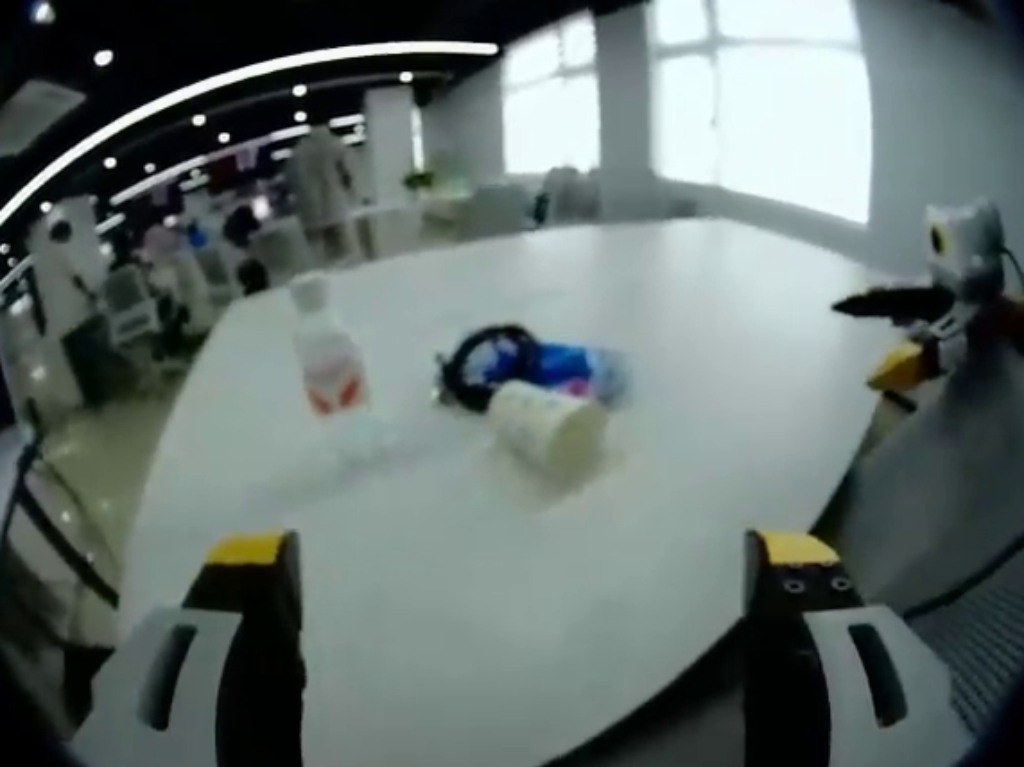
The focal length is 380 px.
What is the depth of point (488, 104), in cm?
421.0
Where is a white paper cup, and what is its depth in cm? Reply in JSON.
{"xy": [556, 430], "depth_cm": 28.1}
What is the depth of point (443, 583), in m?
0.23
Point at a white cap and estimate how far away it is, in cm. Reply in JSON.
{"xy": [309, 289], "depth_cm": 25.9}
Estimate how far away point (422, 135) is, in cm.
543.0
